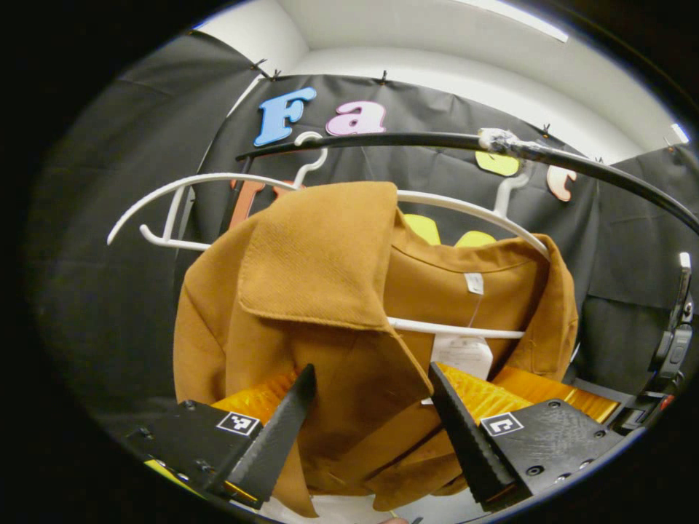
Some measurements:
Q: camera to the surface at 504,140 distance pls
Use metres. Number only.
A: 0.121
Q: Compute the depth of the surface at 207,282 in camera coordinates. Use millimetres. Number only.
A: 116
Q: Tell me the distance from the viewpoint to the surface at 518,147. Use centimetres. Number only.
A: 11.8
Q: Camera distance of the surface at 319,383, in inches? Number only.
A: 4.7
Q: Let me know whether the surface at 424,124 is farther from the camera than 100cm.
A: No
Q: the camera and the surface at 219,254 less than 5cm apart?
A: No
